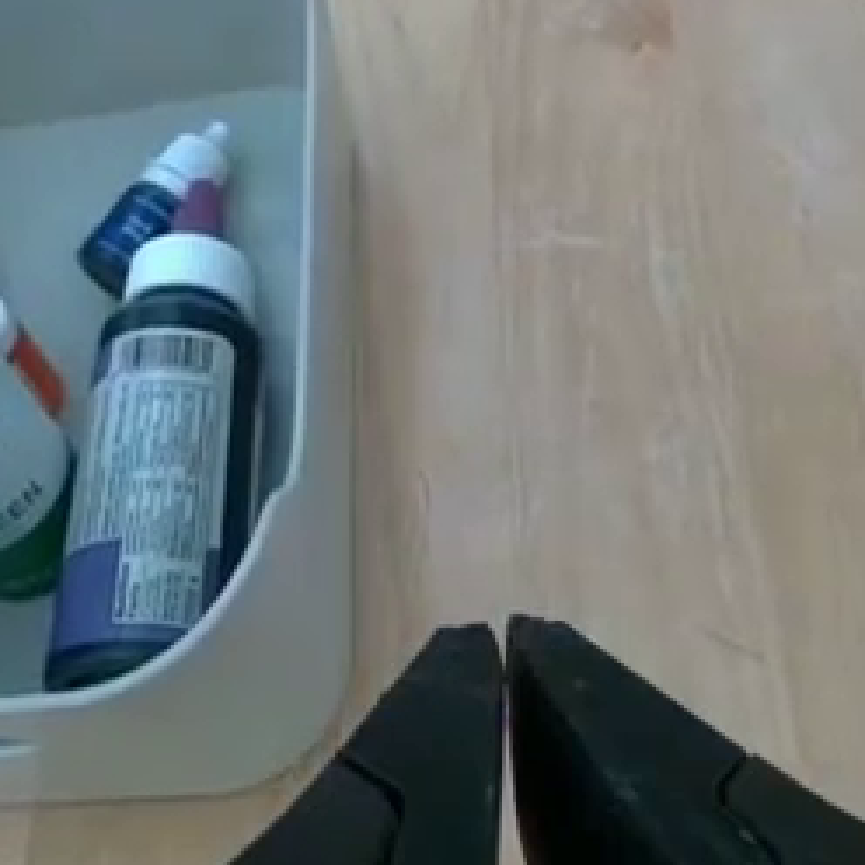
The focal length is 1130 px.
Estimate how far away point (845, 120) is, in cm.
25.7
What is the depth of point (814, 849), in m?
0.063
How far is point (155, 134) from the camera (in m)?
0.289
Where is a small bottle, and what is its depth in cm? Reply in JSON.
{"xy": [162, 507], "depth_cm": 19.8}
